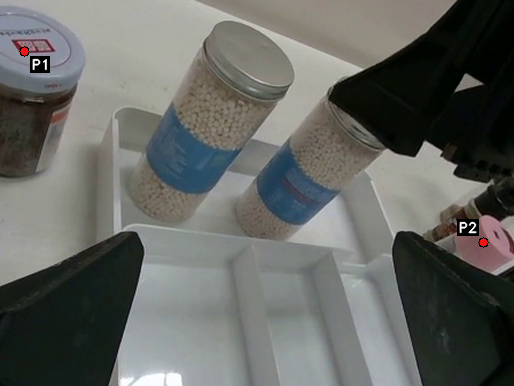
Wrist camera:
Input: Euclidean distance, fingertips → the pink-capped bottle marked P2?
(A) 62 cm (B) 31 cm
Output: B
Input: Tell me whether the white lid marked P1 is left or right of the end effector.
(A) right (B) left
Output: B
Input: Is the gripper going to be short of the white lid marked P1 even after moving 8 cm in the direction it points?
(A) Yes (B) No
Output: A
